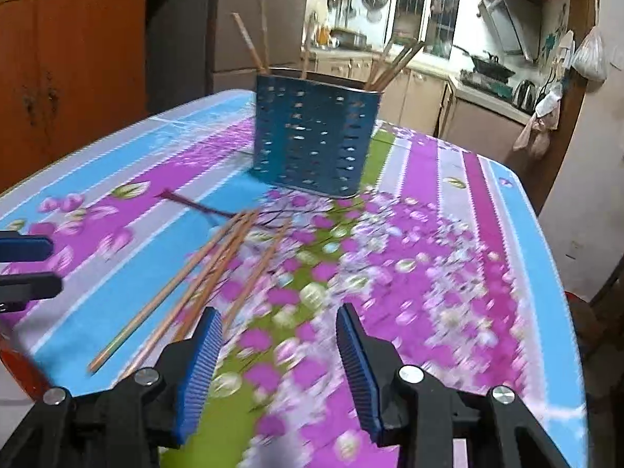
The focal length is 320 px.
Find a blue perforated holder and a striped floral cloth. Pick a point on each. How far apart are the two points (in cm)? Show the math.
Blue perforated holder: at (313, 130), depth ≈ 35.6 cm
Striped floral cloth: at (440, 257), depth ≈ 32.8 cm
Difference across the image ≈ 20.4 cm
Depth difference = 35.6 - 32.8 = 2.8 cm
Distance = √(difference across the image² + depth difference²) = √(20.4² + 2.8²) = 20.6 cm
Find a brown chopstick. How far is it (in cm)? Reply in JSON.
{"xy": [212, 243], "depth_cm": 31.4}
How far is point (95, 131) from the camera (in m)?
0.887
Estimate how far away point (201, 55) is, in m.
0.921
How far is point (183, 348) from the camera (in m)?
0.096
